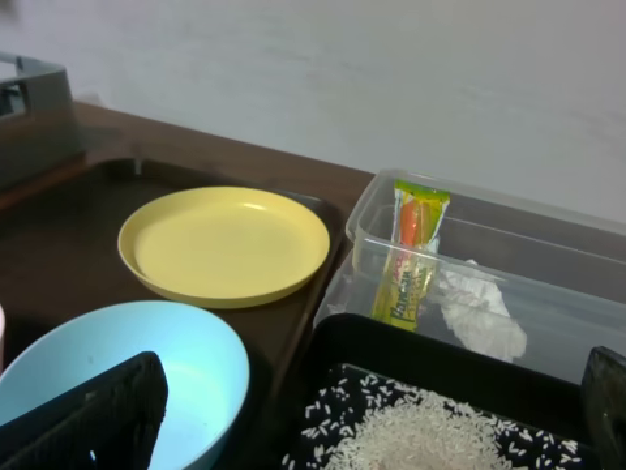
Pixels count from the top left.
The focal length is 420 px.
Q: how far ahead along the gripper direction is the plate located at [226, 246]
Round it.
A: Roughly 11 inches
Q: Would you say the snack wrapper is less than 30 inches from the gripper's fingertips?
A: Yes
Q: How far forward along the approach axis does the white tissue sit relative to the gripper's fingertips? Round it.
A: Roughly 8 inches
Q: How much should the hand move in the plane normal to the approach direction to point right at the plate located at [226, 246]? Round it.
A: Left: 5 inches, down: 4 inches
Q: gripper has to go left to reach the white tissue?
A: No
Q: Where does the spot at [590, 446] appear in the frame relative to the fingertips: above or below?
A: Below
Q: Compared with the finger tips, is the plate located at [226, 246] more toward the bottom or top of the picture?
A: Top
